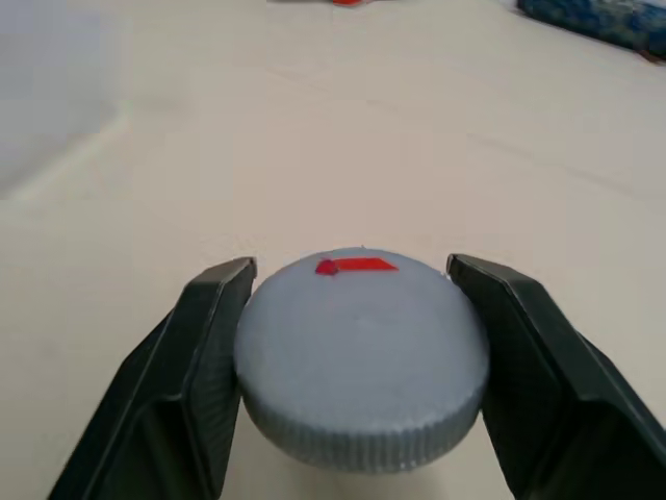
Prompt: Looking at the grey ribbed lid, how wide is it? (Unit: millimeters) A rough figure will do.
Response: 44 millimeters

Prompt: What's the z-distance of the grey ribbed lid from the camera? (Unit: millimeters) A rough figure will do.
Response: 66 millimeters

